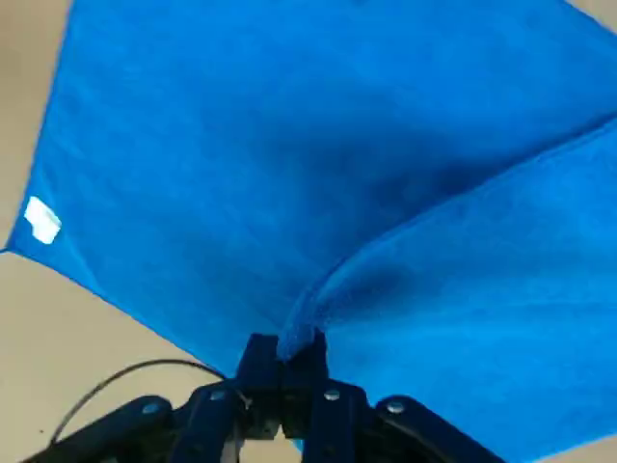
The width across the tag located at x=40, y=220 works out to 1.2 inches.
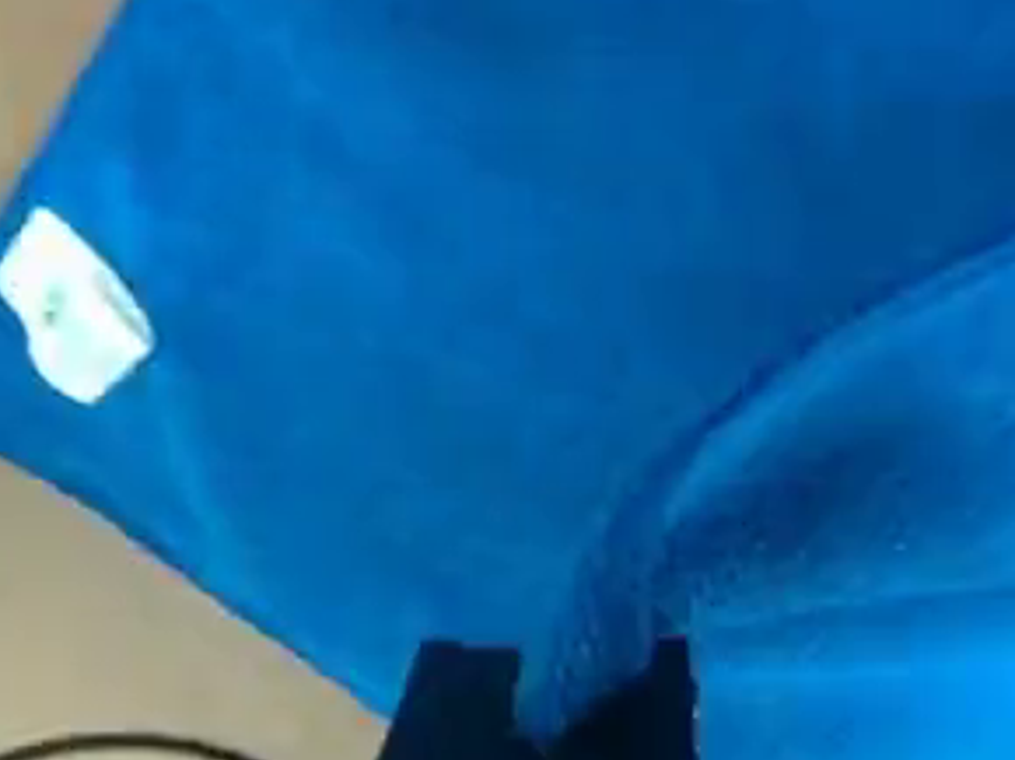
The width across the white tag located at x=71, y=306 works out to 1.3 inches.
